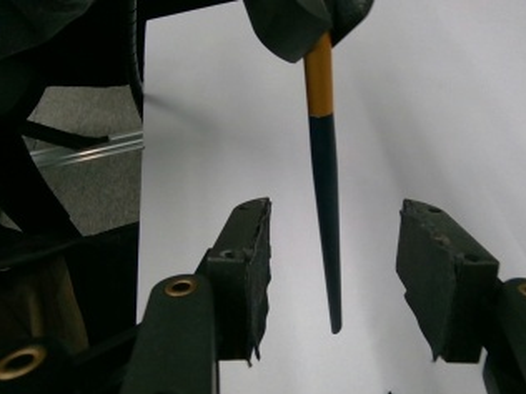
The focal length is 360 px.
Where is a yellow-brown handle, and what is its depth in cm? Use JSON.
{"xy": [318, 59], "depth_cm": 8.6}
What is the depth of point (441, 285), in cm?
7.4
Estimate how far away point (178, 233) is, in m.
0.269
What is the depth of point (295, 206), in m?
0.271
